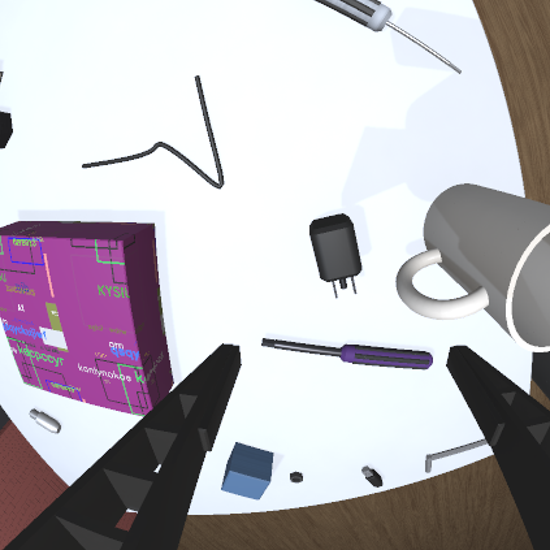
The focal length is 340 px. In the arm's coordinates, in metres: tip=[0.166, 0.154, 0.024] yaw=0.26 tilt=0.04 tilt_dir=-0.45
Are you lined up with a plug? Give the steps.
Plug: at (336, 250)
Going straight down, the gripper lands at: (328, 253)
Gap right in the image ≈ 0.005 m
Gap up in the image ≈ 0.002 m
Image right, in the arm's axes = (cos(yaw), sin(yaw)) = (cos(0.26), sin(0.26)) = (0.966, 0.257)
Image up, in the arm's axes = (-sin(yaw), cos(yaw)) = (-0.257, 0.966)
Move = gap right × image right + gap up × image up = 0.005 × (0.966, 0.257) + 0.002 × (-0.257, 0.966) = (0.004, 0.003) m
Target = tip + move = (0.166, 0.154) + (0.004, 0.003) = (0.170, 0.157) m
Distance to move = √(0.004² + 0.003²) = 0.005 m
Lined up (within 0.02 m)? 0.005 < 0.02, so yes
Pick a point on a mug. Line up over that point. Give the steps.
Mug: at (496, 255)
Going straight down, the gripper lands at: (328, 253)
Gap right in the image ≈ 0.071 m
Gap up in the image ≈ 0.019 m
Image right, in the arm's axes = (cos(yaw), sin(yaw)) = (cos(0.26), sin(0.26)) = (0.966, 0.257)
Image up, in the arm's axes = (-sin(yaw), cos(yaw)) = (-0.257, 0.966)
Move = gap right × image right + gap up × image up = 0.071 × (0.966, 0.257) + 0.019 × (-0.257, 0.966) = (0.064, 0.037) m
Target = tip + move = (0.166, 0.154) + (0.064, 0.037) = (0.230, 0.191) m
Distance to move = √(0.064² + 0.037²) = 0.074 m
Lined up already (within 0.02 m)? 0.074 ≥ 0.02, so no
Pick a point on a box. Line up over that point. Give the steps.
Box: at (83, 310)
Going straight down, the gripper lands at: (328, 253)
Gap right in the image ≈ -0.168 m
Gap up in the image ≈ -0.037 m
Image right, in the arm's axes = (cos(yaw), sin(yaw)) = (cos(0.26), sin(0.26)) = (0.966, 0.257)
Image up, in the arm's axes = (-sin(yaw), cos(yaw)) = (-0.257, 0.966)
Move = gap right × image right + gap up × image up = -0.168 × (0.966, 0.257) + (-0.037) × (-0.257, 0.966) = (-0.153, -0.079) m
Target = tip + move = (0.166, 0.154) + (-0.153, -0.079) = (0.013, 0.075) m
Distance to move = √((-0.153)² + (-0.079)²) = 0.172 m
Lined up already (within 0.02 m)? 0.172 ≥ 0.02, so no
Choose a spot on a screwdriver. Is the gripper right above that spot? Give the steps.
Screwdriver: at (360, 354)
Going straight down, the gripper lands at: (328, 253)
Gap right in the image ≈ 0.028 m
Gap up in the image ≈ -0.087 m
Image right, in the arm's axes = (cos(yaw), sin(yaw)) = (cos(0.26), sin(0.26)) = (0.966, 0.257)
Image up, in the arm's axes = (-sin(yaw), cos(yaw)) = (-0.257, 0.966)
Move = gap right × image right + gap up × image up = 0.028 × (0.966, 0.257) + (-0.087) × (-0.257, 0.966) = (0.049, -0.077) m
Target = tip + move = (0.166, 0.154) + (0.049, -0.077) = (0.215, 0.077) m
Distance to move = √(0.049² + (-0.077)²) = 0.091 m
Lined up (within 0.02 m)? 0.091 ≥ 0.02, so no
